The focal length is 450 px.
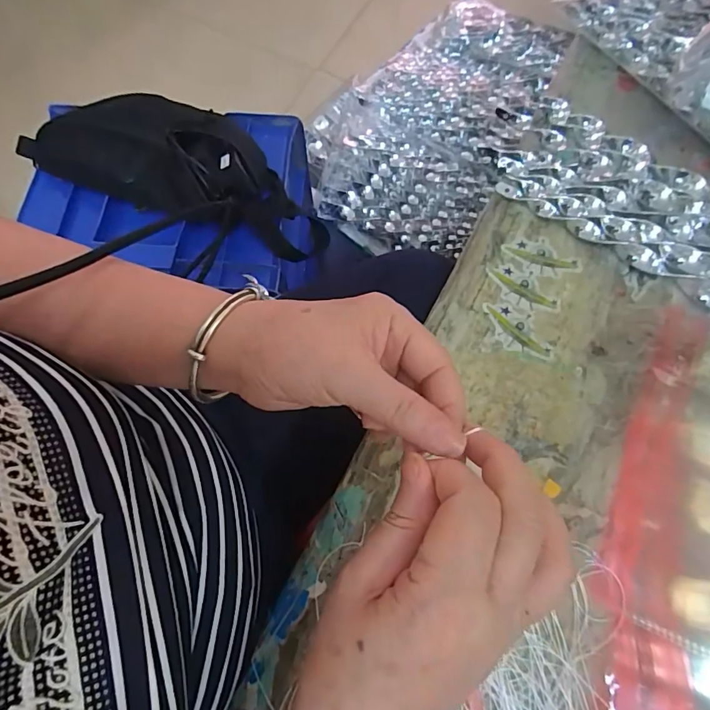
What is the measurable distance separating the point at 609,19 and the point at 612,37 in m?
0.022

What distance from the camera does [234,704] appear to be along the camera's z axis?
10.84 inches

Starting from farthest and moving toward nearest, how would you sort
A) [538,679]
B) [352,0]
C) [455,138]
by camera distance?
[352,0]
[455,138]
[538,679]

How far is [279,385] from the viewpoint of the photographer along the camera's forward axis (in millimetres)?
205

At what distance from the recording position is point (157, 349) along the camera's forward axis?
215 mm

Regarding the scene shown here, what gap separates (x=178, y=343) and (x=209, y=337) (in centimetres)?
1.5

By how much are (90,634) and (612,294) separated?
0.383 metres

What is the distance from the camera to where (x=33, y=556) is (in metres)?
0.159

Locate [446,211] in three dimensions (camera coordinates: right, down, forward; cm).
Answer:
(14.5, -22.7, 71.6)

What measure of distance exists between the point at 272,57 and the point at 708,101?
1.336m

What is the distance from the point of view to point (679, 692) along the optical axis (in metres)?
0.269

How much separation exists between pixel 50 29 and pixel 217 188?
1.782 metres

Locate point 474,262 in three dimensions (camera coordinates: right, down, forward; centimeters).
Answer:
(9.5, -7.4, 36.1)

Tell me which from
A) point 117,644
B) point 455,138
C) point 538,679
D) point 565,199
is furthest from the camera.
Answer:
point 455,138

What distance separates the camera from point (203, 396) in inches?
9.56

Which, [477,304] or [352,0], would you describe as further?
[352,0]

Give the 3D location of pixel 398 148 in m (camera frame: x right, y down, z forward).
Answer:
(0.069, -0.330, 0.724)

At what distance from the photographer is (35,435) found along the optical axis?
17.5 centimetres

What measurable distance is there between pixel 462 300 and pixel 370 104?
548 millimetres

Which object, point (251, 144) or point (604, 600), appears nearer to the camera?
point (604, 600)

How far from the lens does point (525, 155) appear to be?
0.375 metres

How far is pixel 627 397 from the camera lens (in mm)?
326

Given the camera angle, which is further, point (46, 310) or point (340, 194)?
point (340, 194)
